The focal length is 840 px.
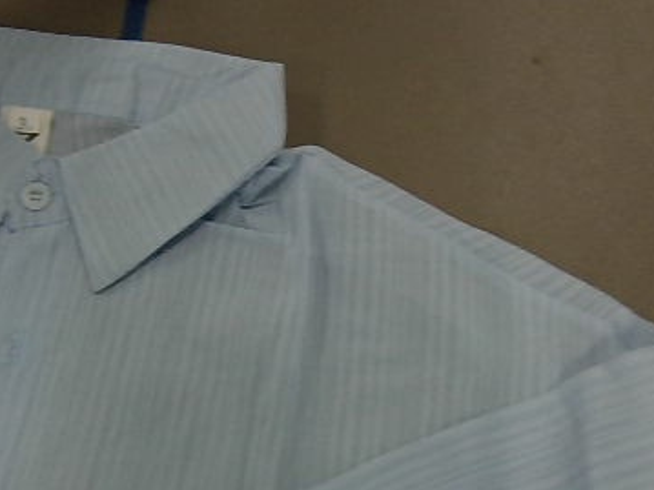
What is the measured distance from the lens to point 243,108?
37.6 centimetres

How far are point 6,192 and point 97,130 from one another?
0.048 m

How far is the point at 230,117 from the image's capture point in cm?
37.5

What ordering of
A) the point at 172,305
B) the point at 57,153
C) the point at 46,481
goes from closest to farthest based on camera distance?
1. the point at 46,481
2. the point at 172,305
3. the point at 57,153

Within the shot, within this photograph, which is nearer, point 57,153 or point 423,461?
point 423,461

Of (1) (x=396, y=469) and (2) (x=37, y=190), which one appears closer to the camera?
(1) (x=396, y=469)

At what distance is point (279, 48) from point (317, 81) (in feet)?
0.082

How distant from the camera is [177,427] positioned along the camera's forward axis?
329 millimetres

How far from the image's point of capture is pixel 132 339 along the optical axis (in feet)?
1.122

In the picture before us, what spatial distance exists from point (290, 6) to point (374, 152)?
85 mm

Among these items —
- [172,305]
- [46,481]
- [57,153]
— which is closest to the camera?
[46,481]

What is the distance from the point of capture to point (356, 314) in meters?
0.344

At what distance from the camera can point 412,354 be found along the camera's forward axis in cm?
33.8

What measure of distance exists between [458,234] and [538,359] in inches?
2.40

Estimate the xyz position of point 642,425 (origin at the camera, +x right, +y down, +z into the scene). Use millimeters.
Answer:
(121, 69, 326)

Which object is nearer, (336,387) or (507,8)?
(336,387)

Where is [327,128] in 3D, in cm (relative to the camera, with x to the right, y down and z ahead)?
(0.0, -5.1, 37.5)

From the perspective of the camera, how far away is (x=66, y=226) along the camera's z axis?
1.184 ft

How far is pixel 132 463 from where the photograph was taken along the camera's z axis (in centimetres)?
32.4

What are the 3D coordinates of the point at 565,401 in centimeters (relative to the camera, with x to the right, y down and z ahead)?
(9.3, 6.1, 33.0)

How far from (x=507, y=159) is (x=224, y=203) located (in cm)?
12.3

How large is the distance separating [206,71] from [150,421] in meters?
0.160

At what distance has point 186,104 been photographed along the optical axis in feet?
1.248
